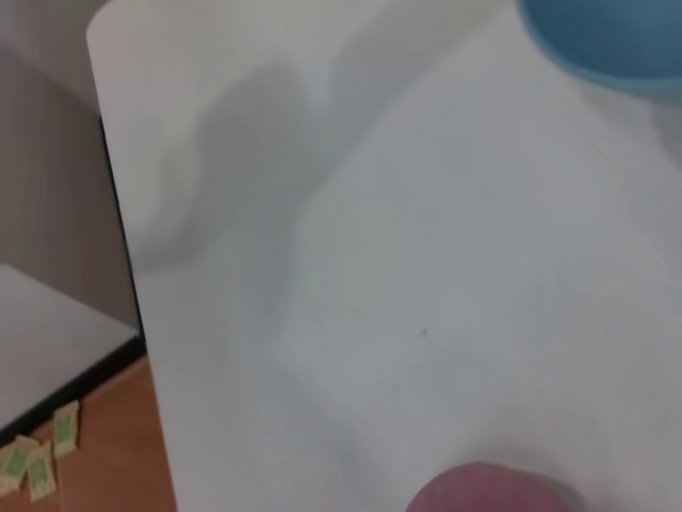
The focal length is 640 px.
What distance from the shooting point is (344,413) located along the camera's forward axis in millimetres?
275

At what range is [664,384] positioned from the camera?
222 millimetres

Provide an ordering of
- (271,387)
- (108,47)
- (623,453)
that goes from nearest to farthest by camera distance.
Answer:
1. (623,453)
2. (271,387)
3. (108,47)

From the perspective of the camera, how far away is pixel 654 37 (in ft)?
0.923

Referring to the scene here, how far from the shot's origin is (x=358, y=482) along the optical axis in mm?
257

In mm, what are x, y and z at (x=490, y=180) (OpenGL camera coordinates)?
(65, 35, -296)

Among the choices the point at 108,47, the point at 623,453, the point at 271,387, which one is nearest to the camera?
the point at 623,453

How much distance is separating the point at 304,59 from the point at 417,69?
0.284 ft

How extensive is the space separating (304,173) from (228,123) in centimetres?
8.6

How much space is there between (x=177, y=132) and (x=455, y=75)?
198 mm

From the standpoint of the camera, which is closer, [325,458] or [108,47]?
[325,458]

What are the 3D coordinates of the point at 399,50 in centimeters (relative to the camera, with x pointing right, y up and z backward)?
(2.9, 11.8, -36.8)

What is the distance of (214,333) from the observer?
33.3 centimetres

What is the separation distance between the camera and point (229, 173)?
0.389 meters

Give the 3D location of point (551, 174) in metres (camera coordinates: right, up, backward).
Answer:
(0.088, 0.036, -0.282)

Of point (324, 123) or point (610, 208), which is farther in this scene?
point (324, 123)

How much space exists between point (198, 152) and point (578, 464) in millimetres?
294

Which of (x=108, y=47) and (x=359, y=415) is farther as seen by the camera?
(x=108, y=47)

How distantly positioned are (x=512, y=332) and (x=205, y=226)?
0.197m

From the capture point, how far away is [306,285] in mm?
318

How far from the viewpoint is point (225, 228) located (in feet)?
1.204

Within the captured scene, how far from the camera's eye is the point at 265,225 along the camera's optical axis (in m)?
0.353

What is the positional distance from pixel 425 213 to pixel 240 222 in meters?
0.114
